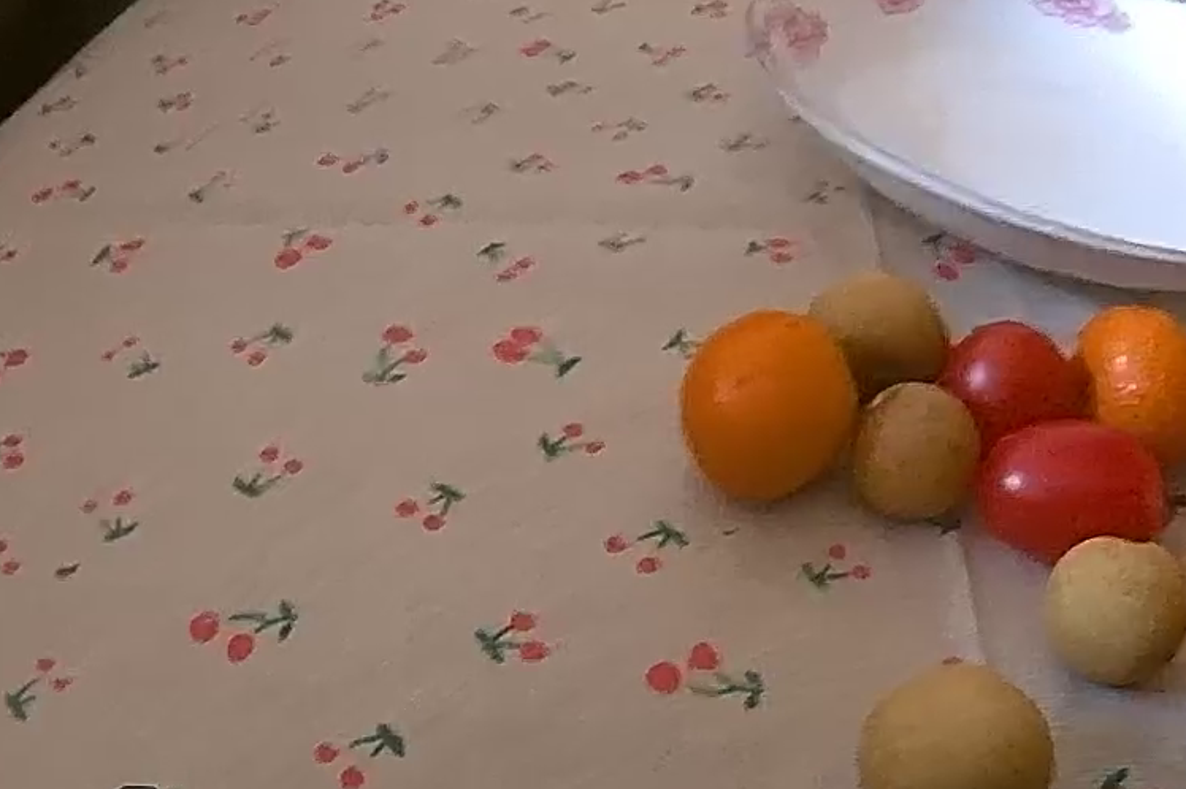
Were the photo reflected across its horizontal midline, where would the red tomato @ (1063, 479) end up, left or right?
Right.
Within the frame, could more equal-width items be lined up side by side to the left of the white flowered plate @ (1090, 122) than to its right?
Yes.
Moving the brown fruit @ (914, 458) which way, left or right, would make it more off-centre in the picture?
Right.
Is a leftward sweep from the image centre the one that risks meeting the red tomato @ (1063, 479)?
No.
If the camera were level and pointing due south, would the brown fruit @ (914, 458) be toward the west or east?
West.
